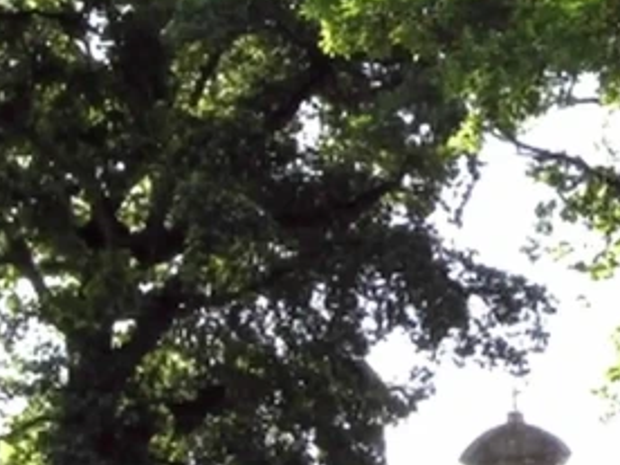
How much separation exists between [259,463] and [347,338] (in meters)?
1.70

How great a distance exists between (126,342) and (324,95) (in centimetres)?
361

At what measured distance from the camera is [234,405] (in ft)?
62.4

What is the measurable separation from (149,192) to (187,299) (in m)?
1.50

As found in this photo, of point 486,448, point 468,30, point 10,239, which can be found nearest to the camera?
point 10,239

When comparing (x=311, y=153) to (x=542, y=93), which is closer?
(x=542, y=93)

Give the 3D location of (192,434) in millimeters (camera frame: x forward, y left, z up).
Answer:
(19314, 1324, -2278)

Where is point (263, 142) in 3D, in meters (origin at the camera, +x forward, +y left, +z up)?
(18.74, 0.50, 0.98)

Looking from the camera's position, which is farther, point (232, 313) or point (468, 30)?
point (232, 313)

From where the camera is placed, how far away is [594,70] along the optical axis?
12.9 m

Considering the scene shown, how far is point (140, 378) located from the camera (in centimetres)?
1904

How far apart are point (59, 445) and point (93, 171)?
377 inches

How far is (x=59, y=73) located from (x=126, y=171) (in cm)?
660

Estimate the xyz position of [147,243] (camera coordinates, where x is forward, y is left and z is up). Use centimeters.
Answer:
(1925, 182, -13)

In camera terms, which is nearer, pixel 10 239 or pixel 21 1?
pixel 10 239

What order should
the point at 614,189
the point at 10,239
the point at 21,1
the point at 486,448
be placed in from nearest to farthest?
1. the point at 10,239
2. the point at 21,1
3. the point at 614,189
4. the point at 486,448

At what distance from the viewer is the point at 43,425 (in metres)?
18.9

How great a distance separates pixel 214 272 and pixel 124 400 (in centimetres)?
166

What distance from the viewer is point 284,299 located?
18.8 meters

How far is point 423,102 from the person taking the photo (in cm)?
1725

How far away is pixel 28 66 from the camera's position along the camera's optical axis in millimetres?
8389

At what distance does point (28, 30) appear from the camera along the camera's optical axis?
8895mm

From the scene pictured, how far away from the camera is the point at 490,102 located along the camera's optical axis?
44.9 feet
